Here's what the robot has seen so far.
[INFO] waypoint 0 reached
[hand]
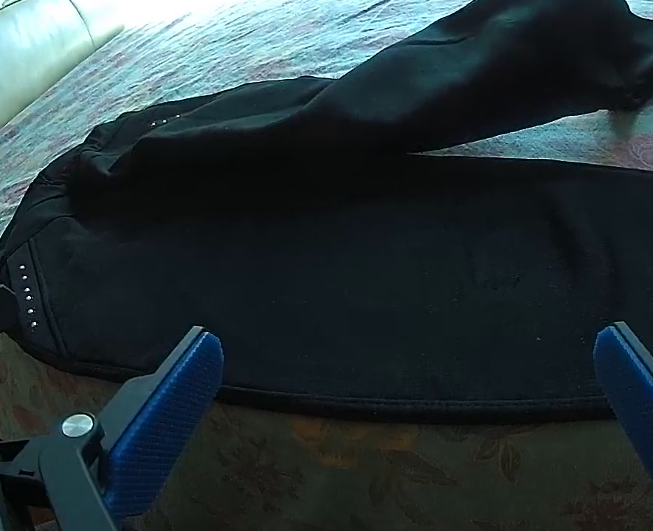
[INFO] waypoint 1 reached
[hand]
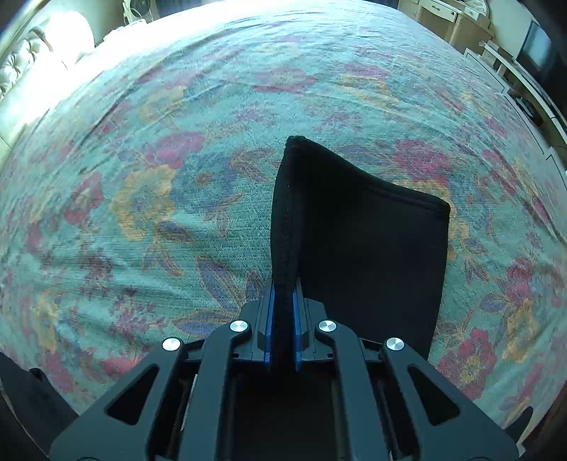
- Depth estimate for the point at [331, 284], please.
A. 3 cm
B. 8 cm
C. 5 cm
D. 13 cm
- D.
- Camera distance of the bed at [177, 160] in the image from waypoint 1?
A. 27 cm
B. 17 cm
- B.
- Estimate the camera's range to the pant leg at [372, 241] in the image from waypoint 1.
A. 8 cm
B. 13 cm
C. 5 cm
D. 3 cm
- B.
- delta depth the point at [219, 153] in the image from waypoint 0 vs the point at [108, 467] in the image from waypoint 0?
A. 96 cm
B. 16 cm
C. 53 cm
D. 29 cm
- D.
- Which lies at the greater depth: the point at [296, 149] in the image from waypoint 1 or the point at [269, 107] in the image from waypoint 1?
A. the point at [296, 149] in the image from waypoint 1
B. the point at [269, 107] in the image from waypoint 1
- B.
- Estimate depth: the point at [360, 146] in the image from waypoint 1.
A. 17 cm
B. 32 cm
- A.
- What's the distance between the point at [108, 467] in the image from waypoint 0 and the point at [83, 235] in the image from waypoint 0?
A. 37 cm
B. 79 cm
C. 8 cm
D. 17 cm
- A.
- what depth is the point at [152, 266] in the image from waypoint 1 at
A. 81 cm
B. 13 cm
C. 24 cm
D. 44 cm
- B.
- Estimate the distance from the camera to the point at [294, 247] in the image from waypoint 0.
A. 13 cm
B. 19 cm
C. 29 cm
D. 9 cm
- C.
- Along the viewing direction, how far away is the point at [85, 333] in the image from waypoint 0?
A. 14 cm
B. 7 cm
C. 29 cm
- C.
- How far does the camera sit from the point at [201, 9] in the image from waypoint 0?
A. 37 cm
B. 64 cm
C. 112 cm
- C.
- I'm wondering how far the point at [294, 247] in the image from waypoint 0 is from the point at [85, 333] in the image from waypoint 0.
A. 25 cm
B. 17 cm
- B.
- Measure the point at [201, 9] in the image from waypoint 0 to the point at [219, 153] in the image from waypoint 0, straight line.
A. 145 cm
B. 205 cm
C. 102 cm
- C.
